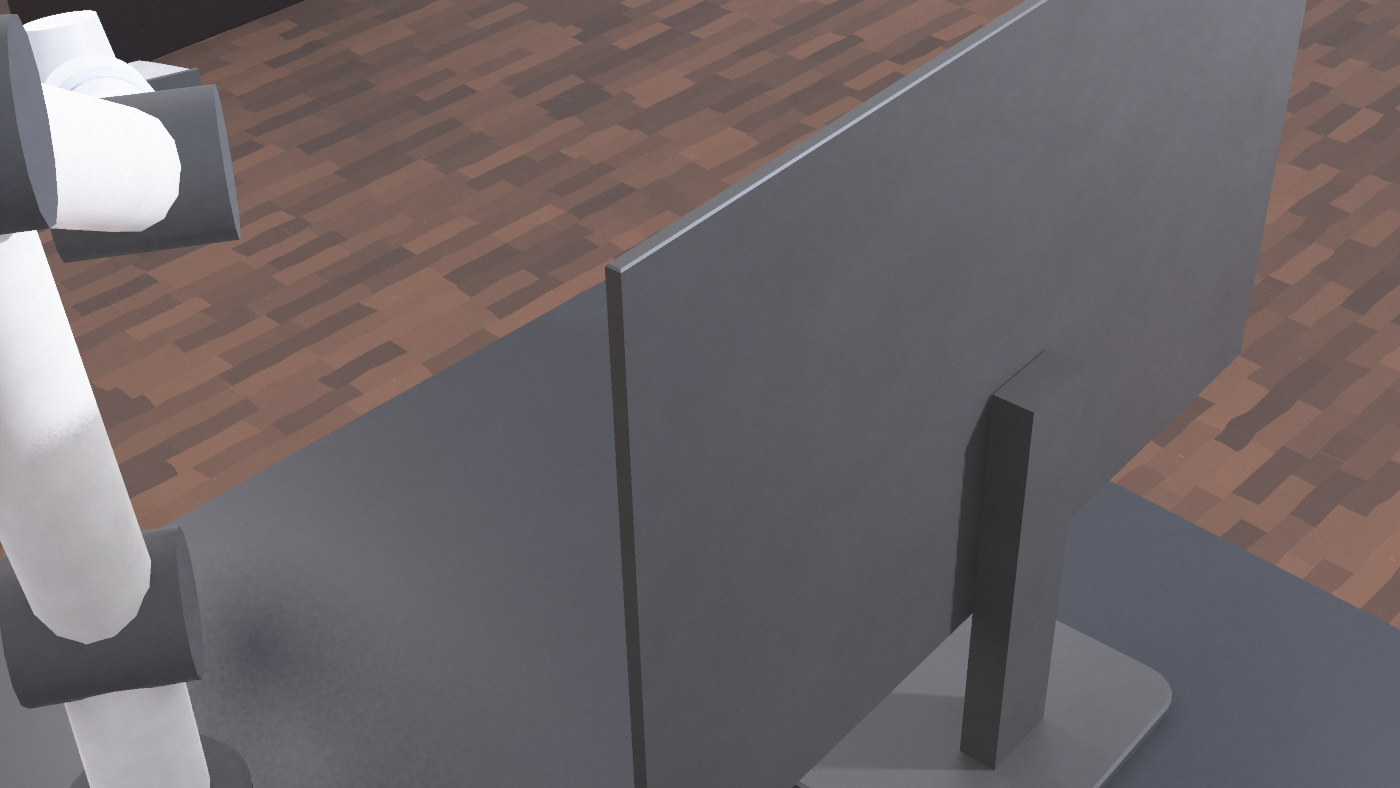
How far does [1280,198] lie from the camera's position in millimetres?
2851

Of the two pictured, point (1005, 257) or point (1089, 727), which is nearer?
point (1005, 257)

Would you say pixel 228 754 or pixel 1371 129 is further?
pixel 1371 129

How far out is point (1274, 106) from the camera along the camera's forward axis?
115.3 centimetres

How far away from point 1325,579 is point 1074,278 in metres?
1.30

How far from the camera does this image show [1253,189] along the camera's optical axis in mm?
1180

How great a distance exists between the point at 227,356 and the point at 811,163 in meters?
1.93

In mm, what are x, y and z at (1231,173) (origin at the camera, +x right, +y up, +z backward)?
(321, 133, -1139)

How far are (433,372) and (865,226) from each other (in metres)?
1.76

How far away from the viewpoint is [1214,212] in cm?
114.2

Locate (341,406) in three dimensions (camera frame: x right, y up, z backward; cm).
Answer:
(-47.0, -1.6, -247.3)

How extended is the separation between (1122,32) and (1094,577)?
46.0cm

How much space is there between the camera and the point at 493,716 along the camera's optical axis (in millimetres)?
1191

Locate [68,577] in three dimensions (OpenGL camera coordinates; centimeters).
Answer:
(-30.8, -9.0, -92.1)

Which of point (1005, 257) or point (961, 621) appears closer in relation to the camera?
point (1005, 257)

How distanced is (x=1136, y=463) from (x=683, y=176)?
92.2cm

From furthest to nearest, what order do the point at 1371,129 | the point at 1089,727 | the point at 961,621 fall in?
the point at 1371,129 > the point at 1089,727 > the point at 961,621

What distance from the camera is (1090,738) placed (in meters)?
1.15

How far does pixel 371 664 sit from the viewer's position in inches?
48.41

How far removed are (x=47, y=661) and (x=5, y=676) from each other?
0.29 meters

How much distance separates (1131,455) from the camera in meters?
1.19

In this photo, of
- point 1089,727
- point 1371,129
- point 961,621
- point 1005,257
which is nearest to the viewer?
point 1005,257

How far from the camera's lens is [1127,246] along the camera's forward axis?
105.6 centimetres
